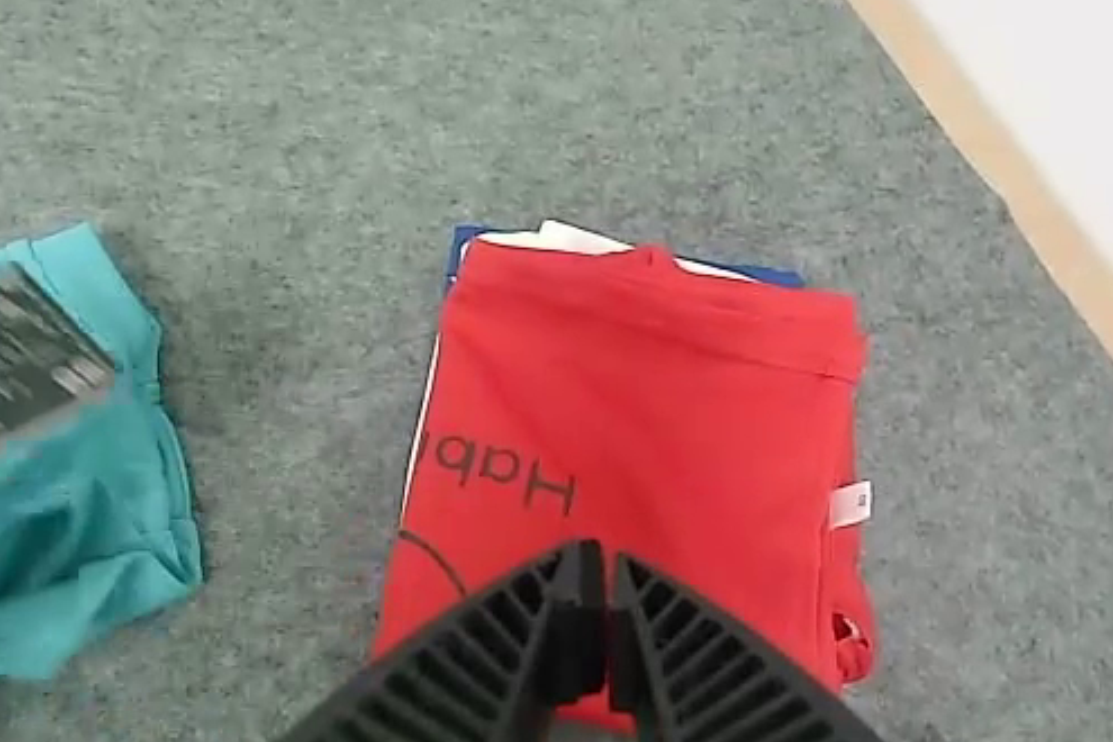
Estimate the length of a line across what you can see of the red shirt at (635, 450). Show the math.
Physical size ≈ 15.1 cm
Edge pixels: (415, 432), (852, 468)
Size in the image = √((852 - 415)² + (468 - 432)²) = 438 px
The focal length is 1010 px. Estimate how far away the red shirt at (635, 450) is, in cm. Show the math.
Depth = focal length · physical size / size in the image = 1010 · 15.1 / 438 = 34.8 cm
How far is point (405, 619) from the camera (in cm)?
31.7
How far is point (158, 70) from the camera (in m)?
0.419
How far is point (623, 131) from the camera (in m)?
0.471
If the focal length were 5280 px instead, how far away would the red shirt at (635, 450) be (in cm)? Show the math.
Depth = focal length · physical size / size in the image = 5280 · 15.1 / 438 = 182.0 cm
